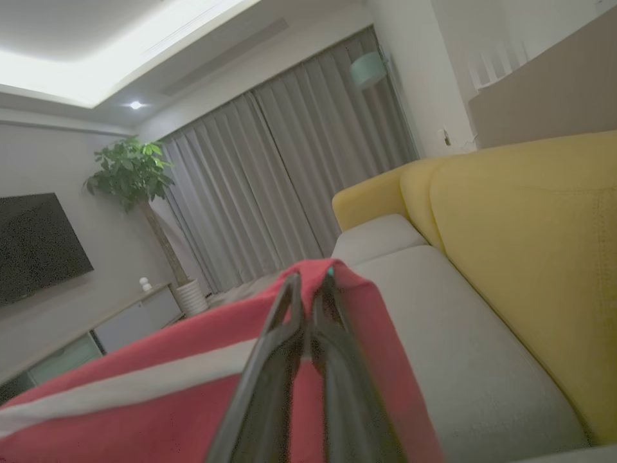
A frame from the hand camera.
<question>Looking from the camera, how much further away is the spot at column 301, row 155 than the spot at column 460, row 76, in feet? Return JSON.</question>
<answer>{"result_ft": 7.2}</answer>
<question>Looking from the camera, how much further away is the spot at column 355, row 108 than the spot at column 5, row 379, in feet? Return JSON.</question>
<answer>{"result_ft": 6.5}</answer>
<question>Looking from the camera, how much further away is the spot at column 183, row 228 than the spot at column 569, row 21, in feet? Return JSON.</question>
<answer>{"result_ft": 10.1}</answer>
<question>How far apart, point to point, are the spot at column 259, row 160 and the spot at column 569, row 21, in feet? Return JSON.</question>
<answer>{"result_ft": 10.2}</answer>
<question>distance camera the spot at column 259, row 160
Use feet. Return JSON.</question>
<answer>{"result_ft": 12.4}</answer>
